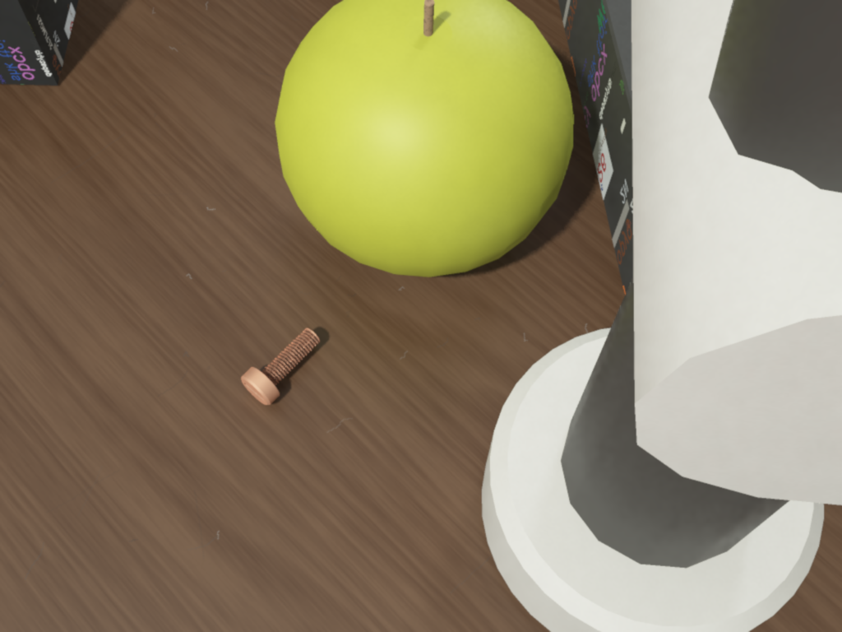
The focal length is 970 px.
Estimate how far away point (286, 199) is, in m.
0.31
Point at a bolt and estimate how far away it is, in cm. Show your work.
Location: (279, 368)
Opposite edges: (252, 394), (313, 332)
Span in the image = sqrt((313 - 252)^2 + (394 - 332)^2) = 87 px
Physical span ≈ 2.5 cm
Depth = focal length * physical span / span in the image = 970 * 2.5 / 87 = 27.9 cm
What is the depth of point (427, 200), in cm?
24.3
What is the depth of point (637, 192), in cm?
13.0
